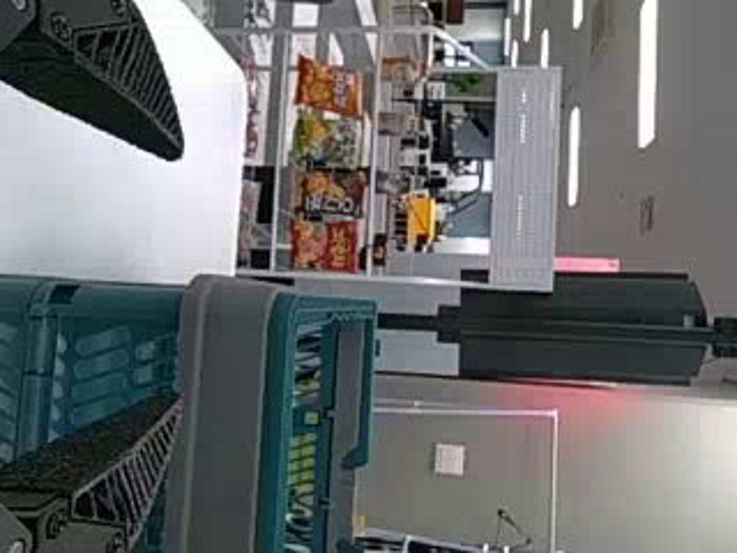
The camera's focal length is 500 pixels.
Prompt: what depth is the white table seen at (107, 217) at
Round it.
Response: 0.5 meters

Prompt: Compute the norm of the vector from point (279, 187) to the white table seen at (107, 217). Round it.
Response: 1.0 meters

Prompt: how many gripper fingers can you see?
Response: Two gripper fingers are visible.

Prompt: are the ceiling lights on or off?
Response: The ceiling lights are on.

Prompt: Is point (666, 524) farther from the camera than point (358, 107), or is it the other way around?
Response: point (666, 524)

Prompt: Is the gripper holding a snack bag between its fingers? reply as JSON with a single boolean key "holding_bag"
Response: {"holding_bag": false}

